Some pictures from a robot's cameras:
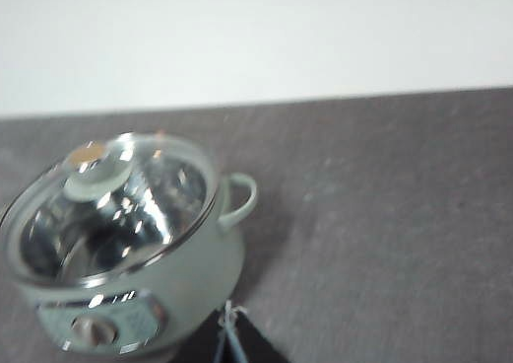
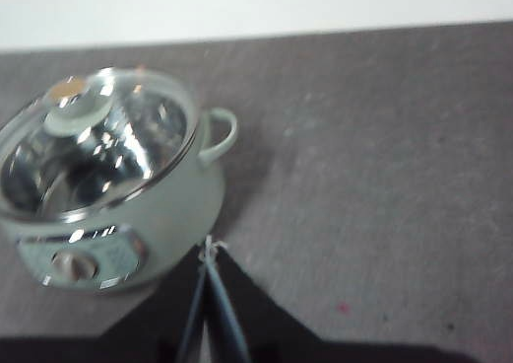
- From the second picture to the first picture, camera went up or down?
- Up
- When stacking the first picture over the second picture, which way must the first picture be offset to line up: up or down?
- Up
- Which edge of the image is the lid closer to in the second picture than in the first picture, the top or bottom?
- Top
